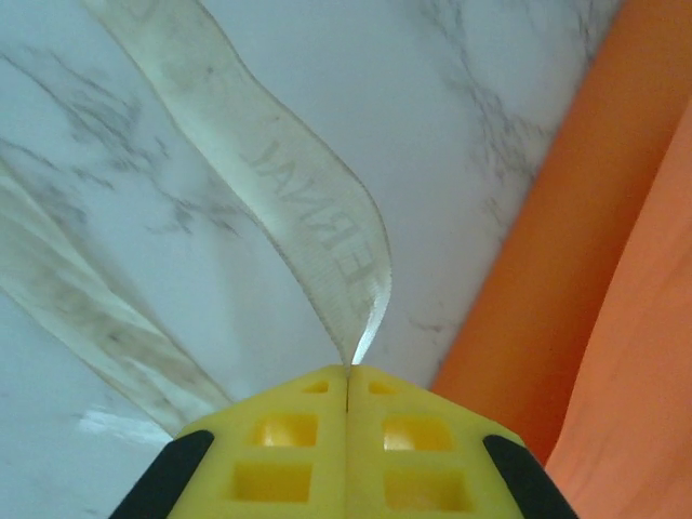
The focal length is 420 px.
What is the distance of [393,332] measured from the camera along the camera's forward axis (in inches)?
6.66

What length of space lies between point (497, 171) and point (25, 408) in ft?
0.61

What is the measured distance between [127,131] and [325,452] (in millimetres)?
114

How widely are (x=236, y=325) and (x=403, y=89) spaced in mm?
103

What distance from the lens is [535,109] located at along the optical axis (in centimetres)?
16.6

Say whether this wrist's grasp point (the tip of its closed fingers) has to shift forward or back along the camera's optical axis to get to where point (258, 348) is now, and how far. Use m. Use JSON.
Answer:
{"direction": "forward", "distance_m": 0.059}

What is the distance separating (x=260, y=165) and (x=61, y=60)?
6.2 cm

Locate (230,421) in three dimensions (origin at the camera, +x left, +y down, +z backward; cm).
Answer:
(1.8, 2.6, -6.8)

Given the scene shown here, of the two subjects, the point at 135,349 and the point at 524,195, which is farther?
the point at 524,195

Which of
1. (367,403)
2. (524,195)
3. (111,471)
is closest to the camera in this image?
(367,403)

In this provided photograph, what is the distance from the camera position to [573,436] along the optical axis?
0.463 ft

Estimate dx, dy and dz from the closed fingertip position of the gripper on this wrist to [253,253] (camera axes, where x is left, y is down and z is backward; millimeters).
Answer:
(32, -31, -51)

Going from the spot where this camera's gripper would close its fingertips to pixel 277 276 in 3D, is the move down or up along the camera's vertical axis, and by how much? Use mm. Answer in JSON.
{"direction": "up", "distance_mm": 23}

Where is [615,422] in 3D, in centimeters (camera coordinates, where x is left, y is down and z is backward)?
(-10.0, 6.1, -15.4)

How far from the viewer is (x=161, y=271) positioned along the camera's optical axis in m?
0.14

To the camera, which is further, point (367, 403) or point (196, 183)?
point (196, 183)

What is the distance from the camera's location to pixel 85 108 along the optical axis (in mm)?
123

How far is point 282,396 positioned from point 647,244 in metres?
0.12

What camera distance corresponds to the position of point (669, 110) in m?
0.14

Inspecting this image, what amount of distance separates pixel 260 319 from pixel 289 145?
6.2cm

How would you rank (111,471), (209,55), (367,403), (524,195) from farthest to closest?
(524,195) > (111,471) > (209,55) > (367,403)

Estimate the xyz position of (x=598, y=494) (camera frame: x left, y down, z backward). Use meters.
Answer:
(-0.100, 0.093, -0.164)

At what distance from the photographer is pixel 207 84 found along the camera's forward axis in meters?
0.13

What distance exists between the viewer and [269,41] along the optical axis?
0.13 m

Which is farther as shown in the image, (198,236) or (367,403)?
(198,236)

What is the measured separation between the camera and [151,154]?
131mm

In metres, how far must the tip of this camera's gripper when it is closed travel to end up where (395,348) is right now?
0.08
